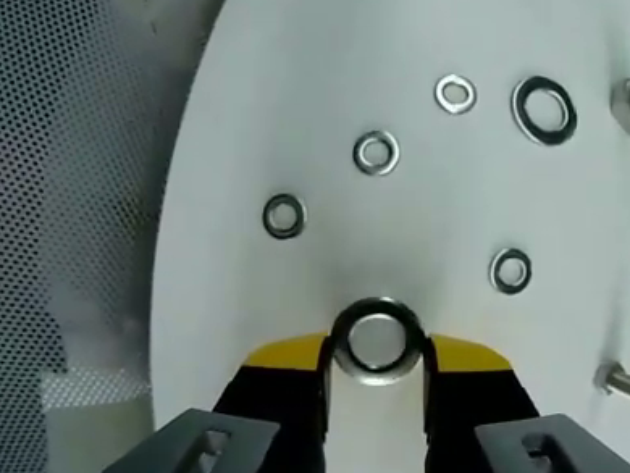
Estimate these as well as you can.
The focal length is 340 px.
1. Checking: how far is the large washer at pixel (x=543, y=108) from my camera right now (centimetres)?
12.2 centimetres.
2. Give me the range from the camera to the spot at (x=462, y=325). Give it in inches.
About 4.9 inches.
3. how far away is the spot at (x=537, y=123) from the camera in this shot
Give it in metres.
It's about 0.122 metres away.
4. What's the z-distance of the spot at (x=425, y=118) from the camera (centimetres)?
I'd say 13.2 centimetres.
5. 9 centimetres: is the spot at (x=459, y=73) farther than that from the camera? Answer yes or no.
yes
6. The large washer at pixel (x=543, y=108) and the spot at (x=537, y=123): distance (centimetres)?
0.9 centimetres or so.
